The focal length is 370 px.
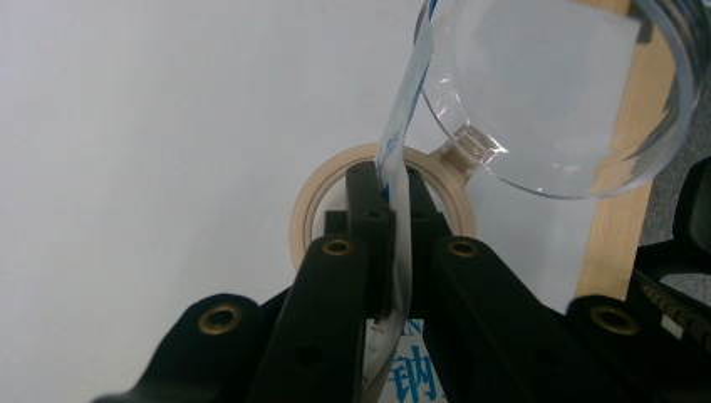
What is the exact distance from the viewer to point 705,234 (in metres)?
0.270

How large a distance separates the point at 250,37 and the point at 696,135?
1166mm

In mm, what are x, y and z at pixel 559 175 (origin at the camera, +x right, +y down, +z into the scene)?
(70, -9, 125)

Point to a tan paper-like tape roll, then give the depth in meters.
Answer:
(324, 190), 0.160 meters

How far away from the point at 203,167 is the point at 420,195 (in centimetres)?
20.2

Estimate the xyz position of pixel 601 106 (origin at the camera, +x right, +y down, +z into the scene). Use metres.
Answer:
(0.179, -0.069, 0.263)

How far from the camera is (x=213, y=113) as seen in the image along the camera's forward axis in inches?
10.36

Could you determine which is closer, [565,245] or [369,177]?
[369,177]

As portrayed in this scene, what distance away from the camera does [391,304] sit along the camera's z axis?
89 millimetres

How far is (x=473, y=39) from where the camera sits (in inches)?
10.62

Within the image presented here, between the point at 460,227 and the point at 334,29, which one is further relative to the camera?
the point at 334,29

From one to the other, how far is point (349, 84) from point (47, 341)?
269 millimetres

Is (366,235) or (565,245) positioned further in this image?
(565,245)

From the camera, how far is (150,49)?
27.2cm

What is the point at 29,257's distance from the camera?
0.817 feet

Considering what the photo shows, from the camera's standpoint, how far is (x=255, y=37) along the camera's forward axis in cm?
27.2

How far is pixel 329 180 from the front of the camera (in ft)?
0.522

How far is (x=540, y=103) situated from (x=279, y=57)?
19.4cm
